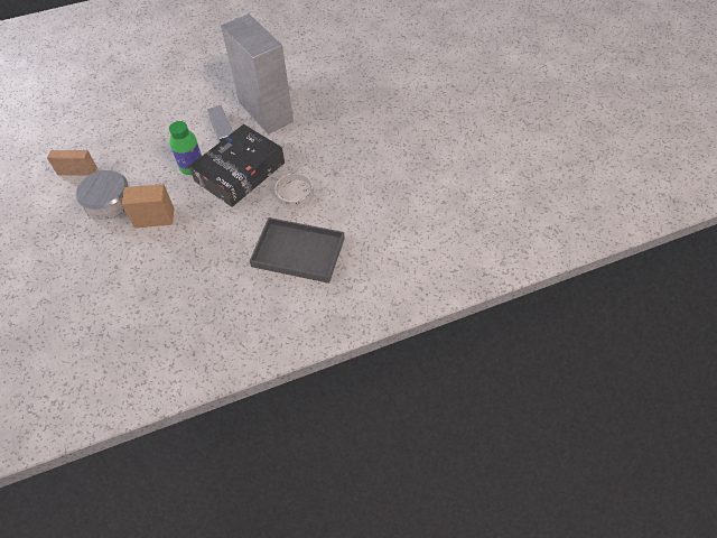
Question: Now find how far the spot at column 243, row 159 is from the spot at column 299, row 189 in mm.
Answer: 106 mm

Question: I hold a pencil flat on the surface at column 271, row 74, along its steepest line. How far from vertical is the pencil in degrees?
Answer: 0°

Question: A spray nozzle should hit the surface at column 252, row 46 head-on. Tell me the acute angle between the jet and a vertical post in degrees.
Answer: 1°

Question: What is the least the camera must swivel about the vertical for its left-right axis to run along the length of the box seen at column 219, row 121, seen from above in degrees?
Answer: 67°

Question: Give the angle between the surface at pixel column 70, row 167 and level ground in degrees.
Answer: 90°

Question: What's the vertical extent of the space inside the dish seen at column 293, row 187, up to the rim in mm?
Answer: 15 mm

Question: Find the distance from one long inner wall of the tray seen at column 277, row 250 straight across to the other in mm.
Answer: 83 mm

